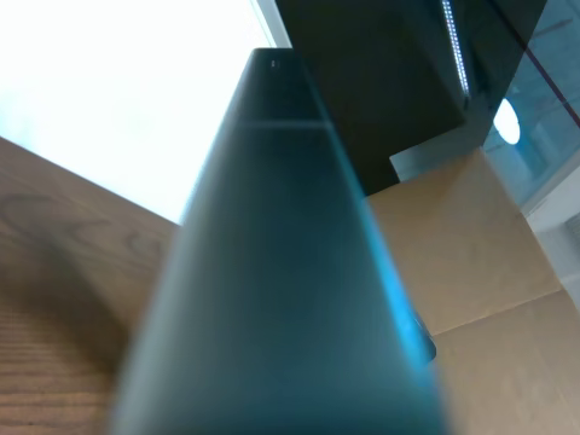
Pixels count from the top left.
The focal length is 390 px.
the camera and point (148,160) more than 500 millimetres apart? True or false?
True
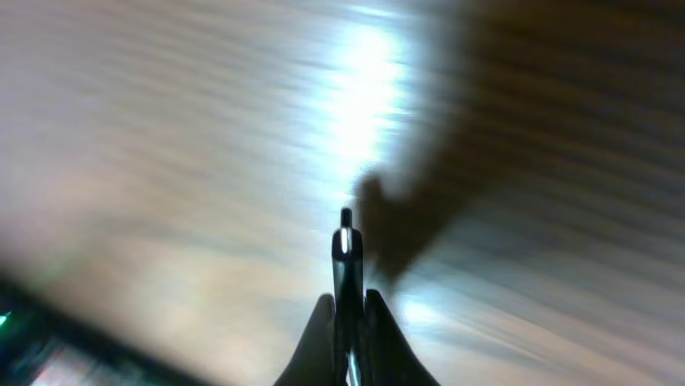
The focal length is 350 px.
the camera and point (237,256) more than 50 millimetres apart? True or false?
True
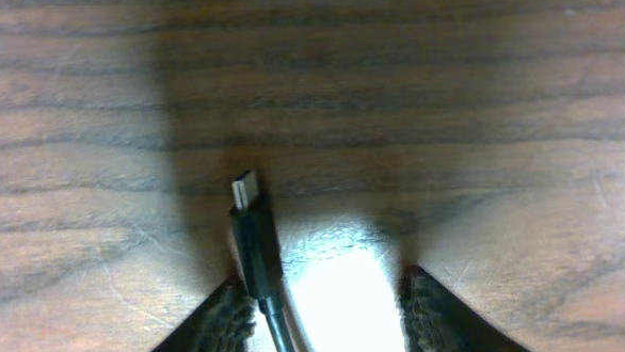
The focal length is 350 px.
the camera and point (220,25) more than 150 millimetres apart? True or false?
False
